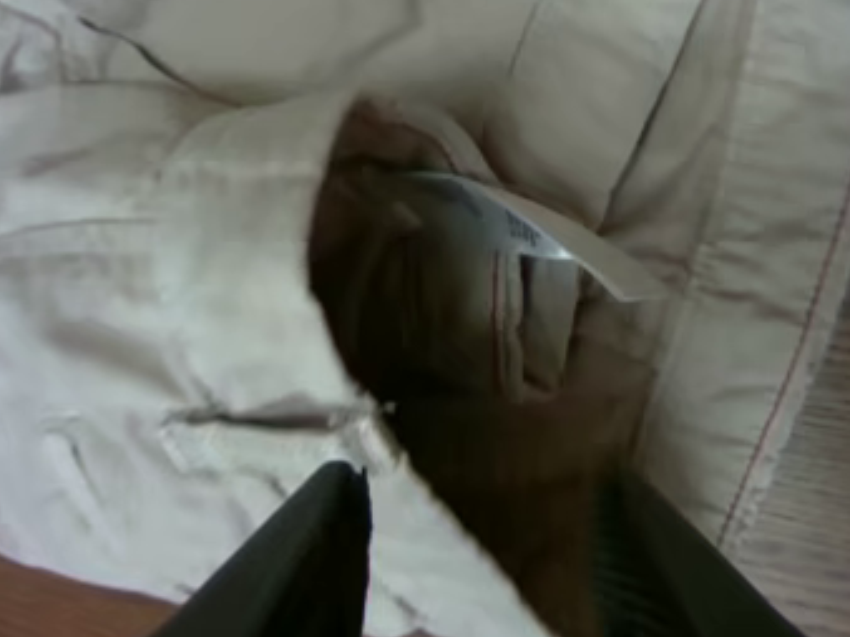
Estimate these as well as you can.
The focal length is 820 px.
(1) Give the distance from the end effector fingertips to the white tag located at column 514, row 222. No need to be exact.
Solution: About 12 centimeters
